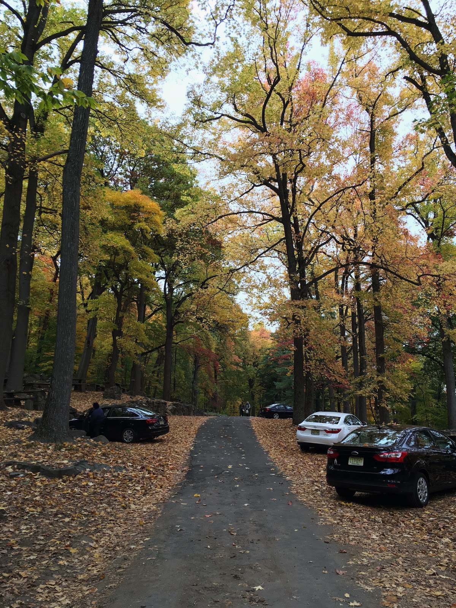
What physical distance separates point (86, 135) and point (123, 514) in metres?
9.68

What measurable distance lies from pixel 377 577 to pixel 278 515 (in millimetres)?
2524

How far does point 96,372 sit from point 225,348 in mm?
12386

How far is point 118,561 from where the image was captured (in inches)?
185

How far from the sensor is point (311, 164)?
699 inches

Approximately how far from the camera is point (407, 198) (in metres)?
18.2

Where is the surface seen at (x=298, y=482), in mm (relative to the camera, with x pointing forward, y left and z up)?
(9156, -1660, -4169)

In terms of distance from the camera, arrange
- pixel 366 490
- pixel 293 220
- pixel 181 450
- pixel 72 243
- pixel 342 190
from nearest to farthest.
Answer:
pixel 366 490 < pixel 72 243 < pixel 181 450 < pixel 342 190 < pixel 293 220

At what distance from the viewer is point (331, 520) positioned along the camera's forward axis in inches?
249

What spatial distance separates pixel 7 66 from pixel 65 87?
569 millimetres

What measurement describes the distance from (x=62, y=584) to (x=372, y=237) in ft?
53.2

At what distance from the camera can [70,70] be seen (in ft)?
50.5

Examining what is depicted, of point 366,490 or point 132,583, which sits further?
point 366,490

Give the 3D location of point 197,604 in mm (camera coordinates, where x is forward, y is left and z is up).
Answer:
(3617, 283, -2783)

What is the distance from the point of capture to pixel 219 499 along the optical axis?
758cm

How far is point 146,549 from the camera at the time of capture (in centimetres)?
504

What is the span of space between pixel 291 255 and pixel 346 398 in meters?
14.7

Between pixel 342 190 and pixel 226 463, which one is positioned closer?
pixel 226 463

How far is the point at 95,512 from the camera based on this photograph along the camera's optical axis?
21.3 ft

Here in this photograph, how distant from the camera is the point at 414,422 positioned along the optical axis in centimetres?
3872

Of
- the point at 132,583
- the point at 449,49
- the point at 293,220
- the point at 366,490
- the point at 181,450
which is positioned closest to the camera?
the point at 132,583

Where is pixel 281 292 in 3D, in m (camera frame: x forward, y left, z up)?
(19.50, -2.64, 0.60)

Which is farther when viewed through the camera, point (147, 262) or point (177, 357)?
point (177, 357)
